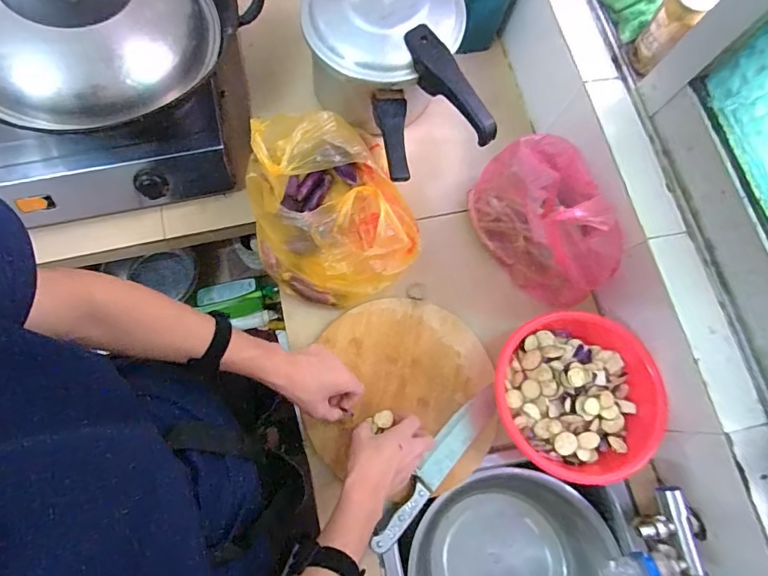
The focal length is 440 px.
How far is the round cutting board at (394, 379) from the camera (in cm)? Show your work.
Edges: (302, 419), (497, 419)
Physical size ≈ 30.1 cm
Size in the image = 497 − 302 = 195 px
Distance = focal length × physical size / size in the image = 440 × 30.1 / 195 = 67.9 cm
